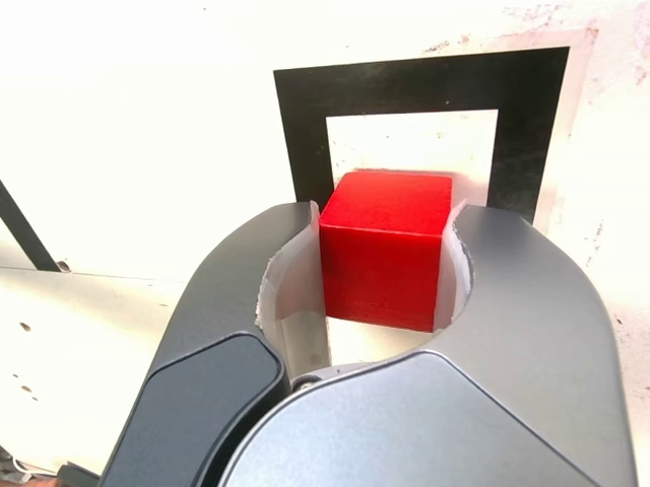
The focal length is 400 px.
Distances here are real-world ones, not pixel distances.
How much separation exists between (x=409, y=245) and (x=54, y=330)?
0.303 metres

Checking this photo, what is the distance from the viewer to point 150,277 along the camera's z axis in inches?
9.25

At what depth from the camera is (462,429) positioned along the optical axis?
2.07 inches

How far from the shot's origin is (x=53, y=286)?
0.266m

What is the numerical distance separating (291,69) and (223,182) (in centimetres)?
6.1

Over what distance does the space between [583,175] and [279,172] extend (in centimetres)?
11.7

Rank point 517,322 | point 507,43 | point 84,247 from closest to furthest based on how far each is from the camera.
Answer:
point 517,322, point 507,43, point 84,247

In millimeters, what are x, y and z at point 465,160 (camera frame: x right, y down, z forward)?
(54, -31, 149)

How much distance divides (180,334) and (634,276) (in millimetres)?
175

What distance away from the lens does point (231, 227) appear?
197 millimetres

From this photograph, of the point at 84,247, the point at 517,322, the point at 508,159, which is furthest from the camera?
the point at 84,247

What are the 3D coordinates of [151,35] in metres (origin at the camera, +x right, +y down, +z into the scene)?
(-0.065, -0.080, 0.150)

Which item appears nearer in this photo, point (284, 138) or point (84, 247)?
point (284, 138)

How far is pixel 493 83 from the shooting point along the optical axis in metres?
0.132

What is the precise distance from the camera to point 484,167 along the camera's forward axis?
0.149 metres

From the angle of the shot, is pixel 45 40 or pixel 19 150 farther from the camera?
pixel 19 150

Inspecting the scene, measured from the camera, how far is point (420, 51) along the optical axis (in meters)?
0.131

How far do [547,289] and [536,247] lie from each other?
14 mm

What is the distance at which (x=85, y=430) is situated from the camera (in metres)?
0.405

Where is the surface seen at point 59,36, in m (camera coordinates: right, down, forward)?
(-0.107, -0.084, 0.159)

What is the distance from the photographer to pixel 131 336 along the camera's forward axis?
0.278 metres

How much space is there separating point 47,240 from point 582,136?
10.96 inches

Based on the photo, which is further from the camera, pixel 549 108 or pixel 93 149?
pixel 93 149
